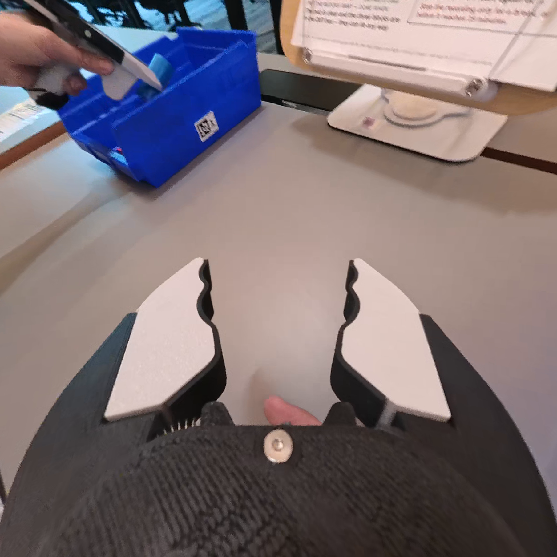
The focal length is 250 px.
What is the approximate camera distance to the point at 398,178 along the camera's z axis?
1.036ft

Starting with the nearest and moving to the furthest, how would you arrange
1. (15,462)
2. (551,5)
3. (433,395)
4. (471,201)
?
(433,395), (551,5), (15,462), (471,201)

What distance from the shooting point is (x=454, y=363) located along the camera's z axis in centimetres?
7.2

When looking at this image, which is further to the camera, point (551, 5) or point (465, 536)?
point (551, 5)

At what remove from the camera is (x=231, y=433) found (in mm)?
52

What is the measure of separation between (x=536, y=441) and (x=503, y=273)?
0.444ft

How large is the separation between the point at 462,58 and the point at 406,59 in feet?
0.165

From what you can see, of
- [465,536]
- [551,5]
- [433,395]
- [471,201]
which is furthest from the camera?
[471,201]

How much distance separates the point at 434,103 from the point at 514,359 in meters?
0.365

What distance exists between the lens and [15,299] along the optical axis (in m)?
0.323

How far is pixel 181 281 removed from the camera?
0.105 meters

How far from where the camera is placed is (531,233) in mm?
247

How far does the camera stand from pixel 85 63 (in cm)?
29.3

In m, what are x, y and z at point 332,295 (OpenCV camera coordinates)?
(0.055, 0.017, 0.252)

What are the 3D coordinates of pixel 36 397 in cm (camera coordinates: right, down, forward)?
(-24.1, 11.8, 25.1)

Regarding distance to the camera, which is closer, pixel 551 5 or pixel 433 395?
pixel 433 395

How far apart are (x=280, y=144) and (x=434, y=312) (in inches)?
13.09

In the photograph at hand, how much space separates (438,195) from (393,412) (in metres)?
0.311

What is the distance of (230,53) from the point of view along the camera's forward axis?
365 millimetres

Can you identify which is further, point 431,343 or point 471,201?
point 471,201

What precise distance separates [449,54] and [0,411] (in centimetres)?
54.4

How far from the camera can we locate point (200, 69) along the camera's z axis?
345 millimetres

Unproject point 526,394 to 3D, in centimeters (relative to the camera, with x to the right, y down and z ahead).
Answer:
(18.4, 8.5, 18.6)
